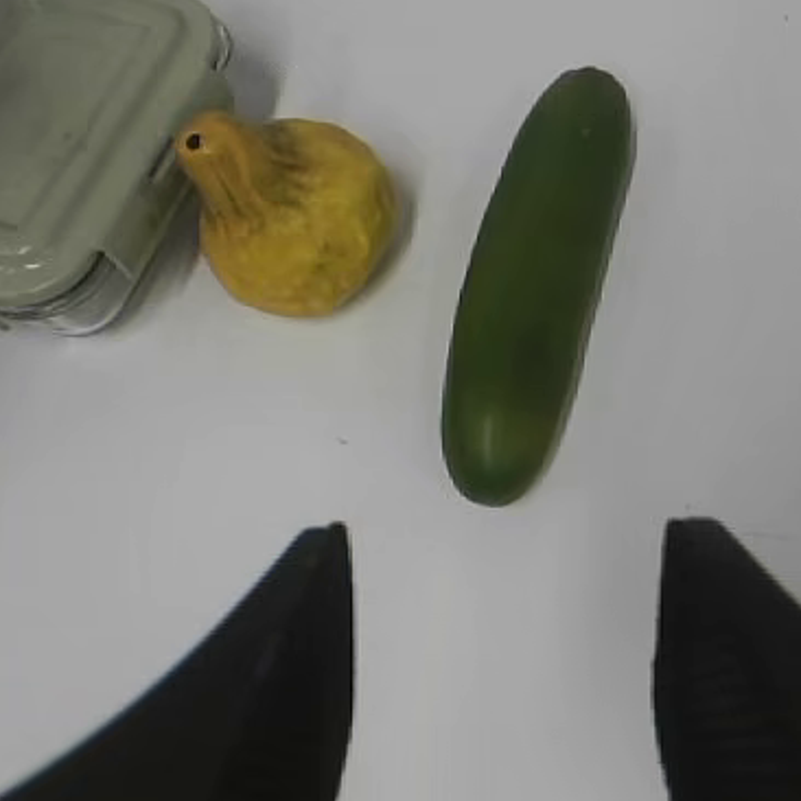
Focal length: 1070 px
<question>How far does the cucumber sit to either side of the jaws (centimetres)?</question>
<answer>right: 1.6</answer>
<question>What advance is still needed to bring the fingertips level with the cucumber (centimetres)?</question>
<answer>24.7</answer>
